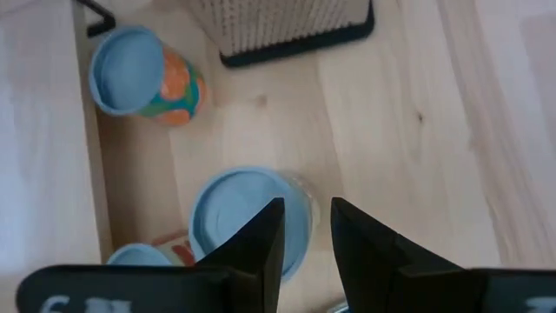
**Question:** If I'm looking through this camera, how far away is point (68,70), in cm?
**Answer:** Close to 22.4 cm.

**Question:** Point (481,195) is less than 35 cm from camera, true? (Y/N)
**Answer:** Y

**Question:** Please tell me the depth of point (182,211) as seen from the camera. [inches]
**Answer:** Roughly 9.6 in from the viewpoint.

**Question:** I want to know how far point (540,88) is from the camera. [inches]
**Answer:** The camera is 7.5 in from point (540,88).

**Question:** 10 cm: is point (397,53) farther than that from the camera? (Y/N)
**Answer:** Y

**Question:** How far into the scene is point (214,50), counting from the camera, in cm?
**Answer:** Depth: 24.9 cm.

